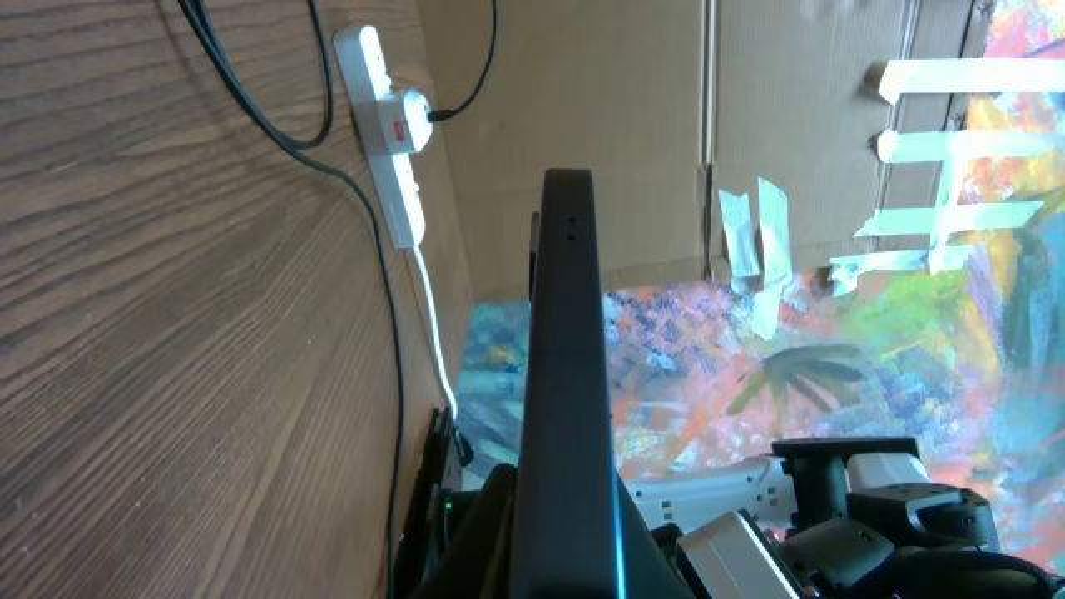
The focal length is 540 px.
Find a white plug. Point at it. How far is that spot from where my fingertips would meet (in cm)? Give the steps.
Where the fingertips would meet: pixel (528, 491), depth ≈ 9.5 cm
White plug: pixel (390, 110), depth ≈ 46.8 cm
Ahead = object depth - fingertip depth = 46.8 - 9.5 = 37.3 cm
Right of the fingertips ≈ -12.4 cm
Down from the fingertips ≈ -19.8 cm
Total distance = sqrt(ahead^2 + right^2 + down^2) = sqrt(37.3^2 + (-12.4)^2 + (-19.8)^2) = 44.0 cm
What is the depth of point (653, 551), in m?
0.072
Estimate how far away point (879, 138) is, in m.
0.920
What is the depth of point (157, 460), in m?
0.214
